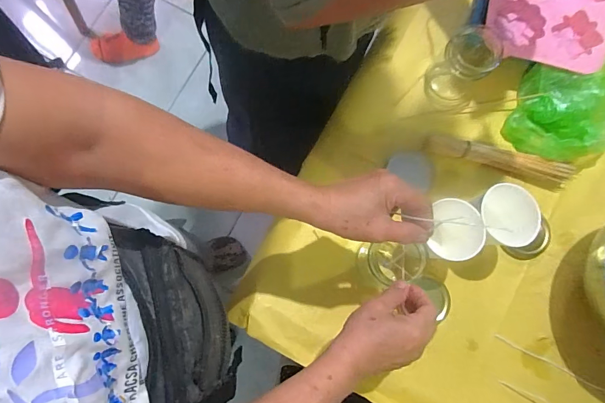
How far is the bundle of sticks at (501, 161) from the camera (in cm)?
50.8
